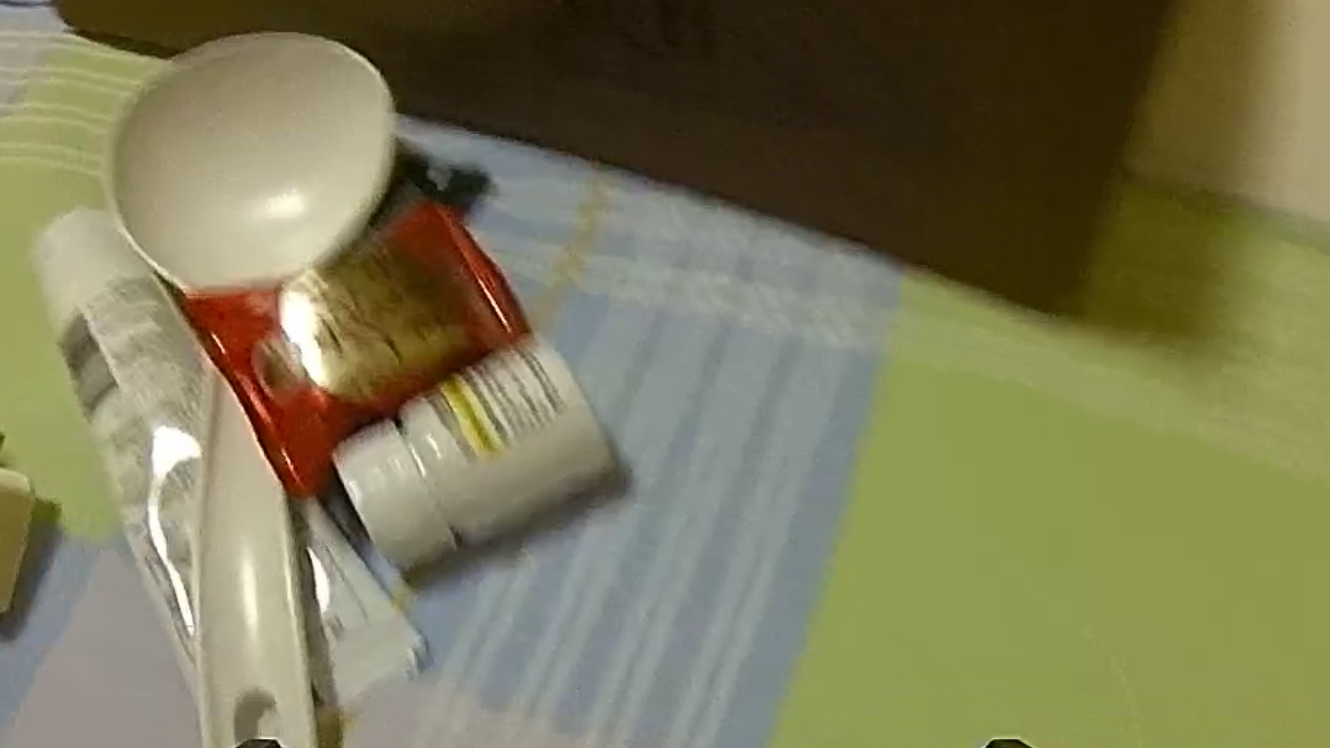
Would turning the camera right swing it away from or toward the red packet located at (363, 325)?
Answer: away from
If the camera had to dodge the white ladle, which way should it dodge, right or left?
Answer: right
Reading the photo as a north-up map, which of the small white pill bottle located at (477, 441) or the red packet located at (363, 325) would you reach first when walking in from its southern edge?
Answer: the small white pill bottle
If the robot must leave behind whichever item appears nearer the top of the photo, which of the small white pill bottle located at (477, 441) or the white ladle does it take?
Answer: the small white pill bottle
In this photo, which way should my eyes move to go from the white tube to the small white pill bottle located at (477, 441), right or left?
Answer: right
If this shot were printed on clear film and looked at from the back, would the white tube appear on the left or right of the red packet located at (363, 325)?
Answer: right
